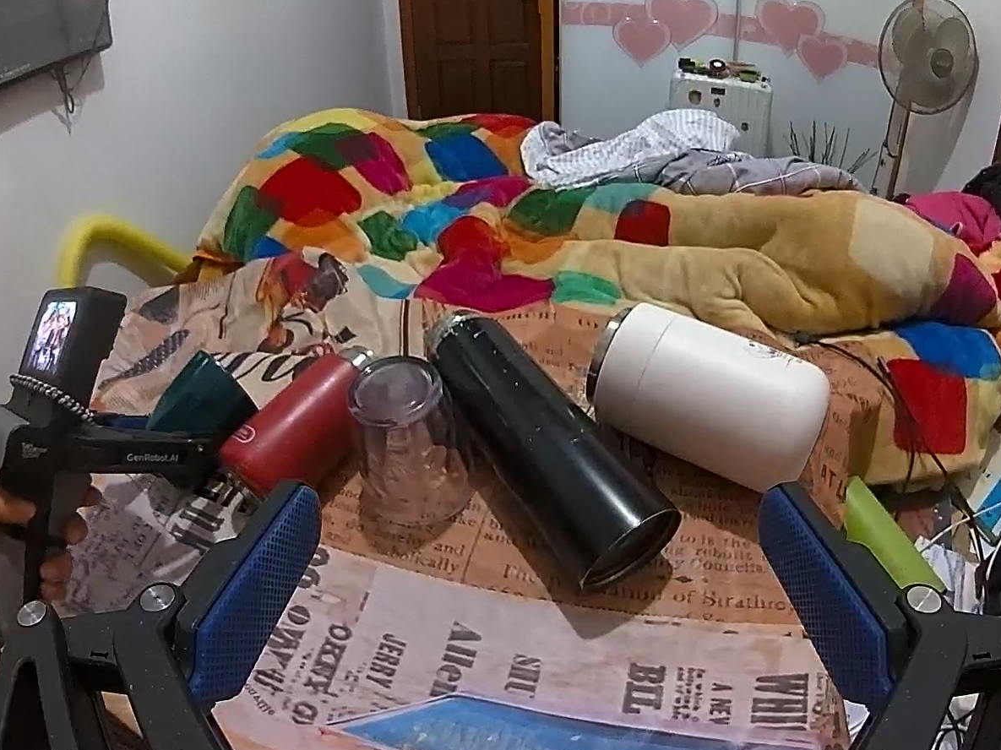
<question>Tell me how wide the black flask is. Use inches. Reply in plain English.</question>
<answer>Approximately 2.3 inches.</answer>
<question>which one closer to camera, the colourful quilt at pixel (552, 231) or the black flask? Reply in plain English.</question>
<answer>The black flask is the nearer one.</answer>
<question>I want to know how far the white tumbler is from the camera. Use inches. Reply in plain English.</question>
<answer>10.9 inches, roughly.</answer>
